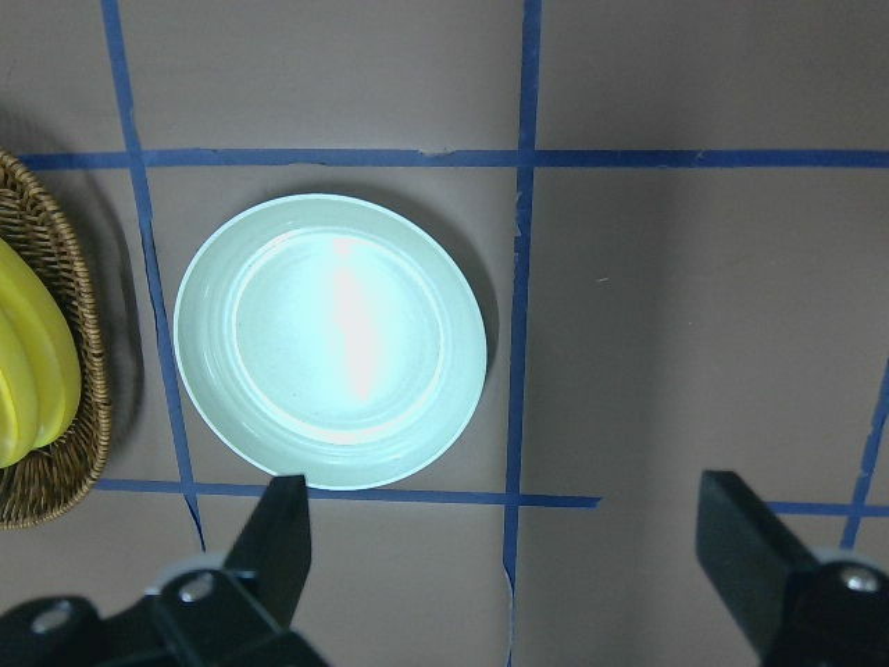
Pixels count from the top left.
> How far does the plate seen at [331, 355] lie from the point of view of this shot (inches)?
Somewhere near 16.7in.
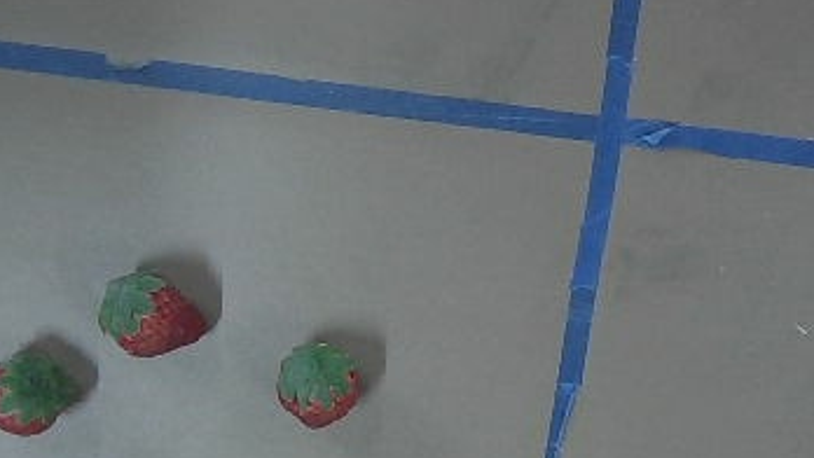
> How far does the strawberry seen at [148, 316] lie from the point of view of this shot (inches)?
Somewhere near 15.5in.
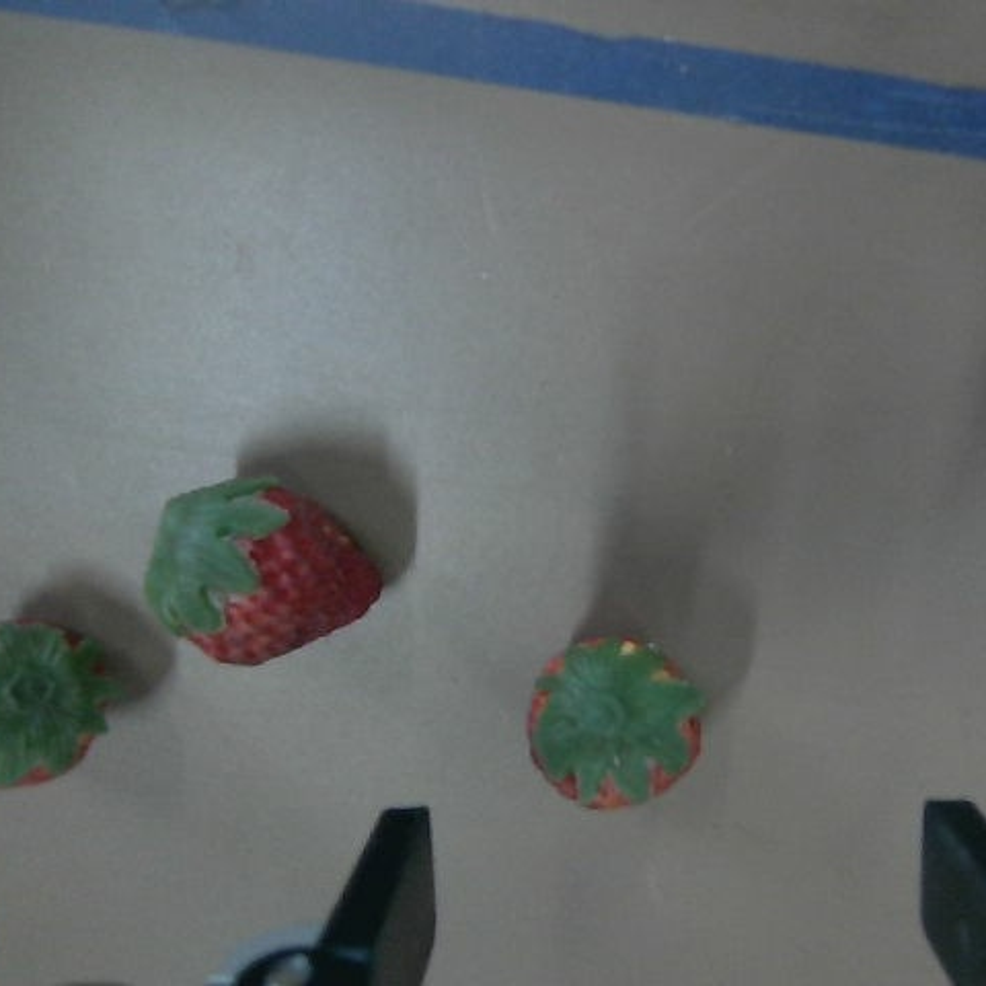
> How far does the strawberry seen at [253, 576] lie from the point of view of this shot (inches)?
Somewhere near 5.9in.
